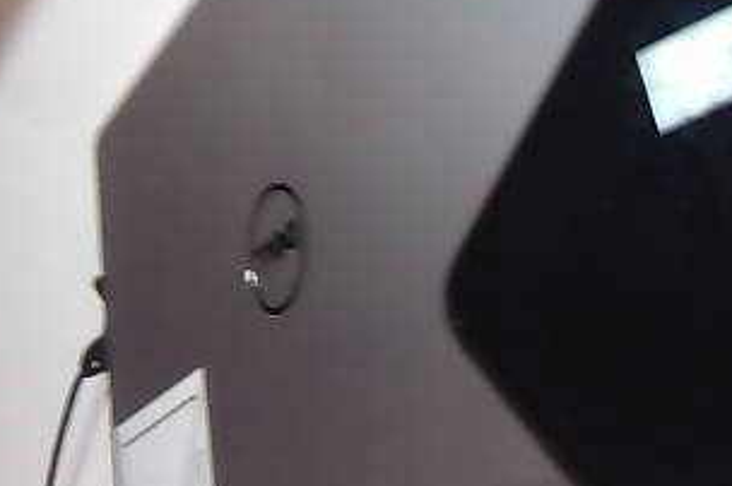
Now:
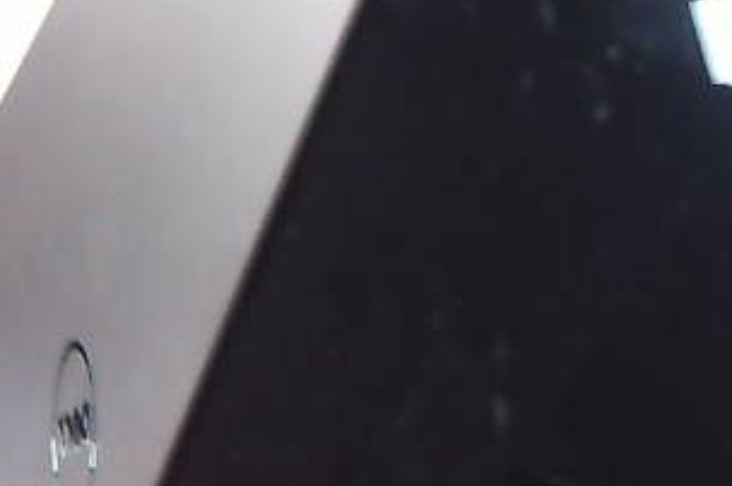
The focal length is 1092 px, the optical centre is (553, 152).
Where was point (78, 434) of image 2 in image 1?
[283, 250]
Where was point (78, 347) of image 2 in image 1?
[278, 187]
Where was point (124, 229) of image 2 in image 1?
[330, 81]
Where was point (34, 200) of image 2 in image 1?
[209, 110]
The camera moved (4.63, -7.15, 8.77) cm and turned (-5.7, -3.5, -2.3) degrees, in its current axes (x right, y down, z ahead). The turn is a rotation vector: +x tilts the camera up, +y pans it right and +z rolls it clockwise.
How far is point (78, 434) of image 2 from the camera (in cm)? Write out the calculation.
In image 1: (283, 250)
Lens distortion: small
Without the rotation = (283, 250) rotated by (5.7, 3.5, 2.3) degrees = (352, 131)
Disparity in y = 131 - 434 = -303 px
Pixels from centre = 131 - 152 = -21 px
Depth = (focal length * move down - pixels from centre * move ahead) / disparity = (1092 * (-7.15) - (-21) * 8.77) / (-303) = (-7807.8 - (-184.17)) / (-303) = -7623.63 / (-303) = 25.2 cm
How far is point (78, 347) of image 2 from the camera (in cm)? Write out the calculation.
In image 1: (278, 187)
Lens distortion: small
Without the rotation = (278, 187) rotated by (5.7, 3.5, 2.3) degrees = (348, 69)
Disparity in y = 69 - 347 = -278 px
Pixels from centre = 69 - 152 = -83 px
Depth = (focal length * move down - pixels from centre * move ahead) / disparity = (1092 * (-7.15) - (-83) * 8.77) / (-278) = (-7807.8 - (-727.91)) / (-278) = -7079.89 / (-278) = 25.5 cm
